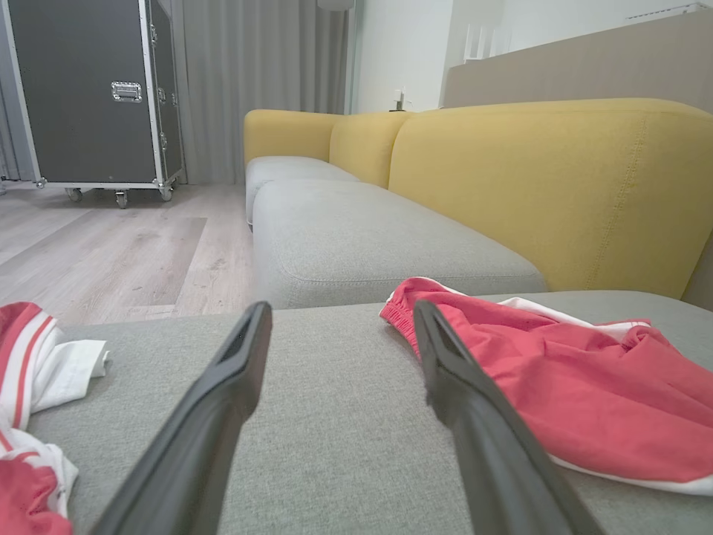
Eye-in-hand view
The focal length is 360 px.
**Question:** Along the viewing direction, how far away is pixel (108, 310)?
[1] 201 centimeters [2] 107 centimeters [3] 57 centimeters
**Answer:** 2

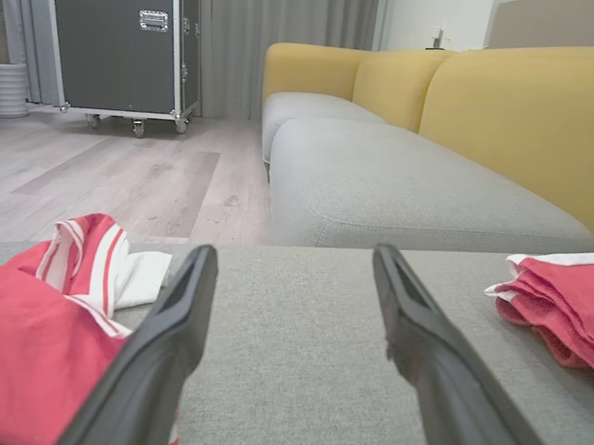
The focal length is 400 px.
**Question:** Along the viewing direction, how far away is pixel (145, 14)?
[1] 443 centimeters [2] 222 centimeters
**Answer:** 2

